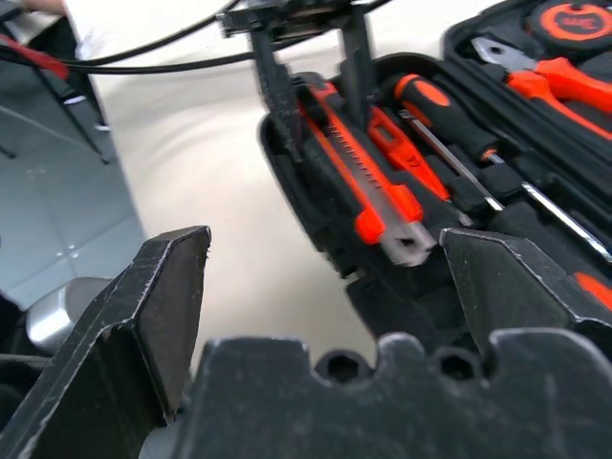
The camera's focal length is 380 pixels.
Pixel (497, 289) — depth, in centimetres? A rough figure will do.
Roughly 8 centimetres
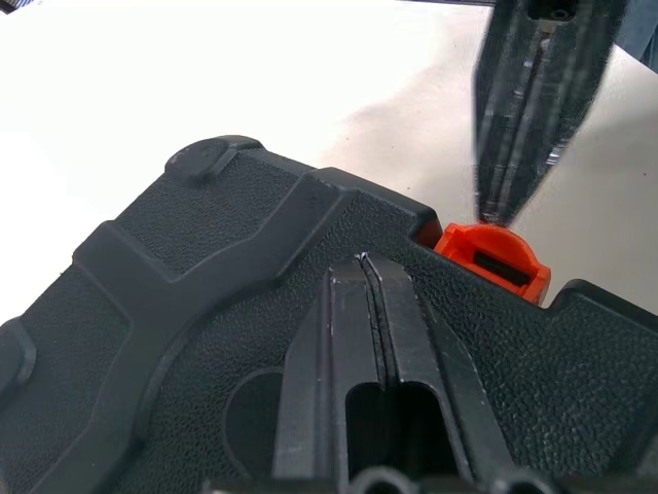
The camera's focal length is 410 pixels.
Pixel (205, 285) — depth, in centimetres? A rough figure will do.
Roughly 12 centimetres
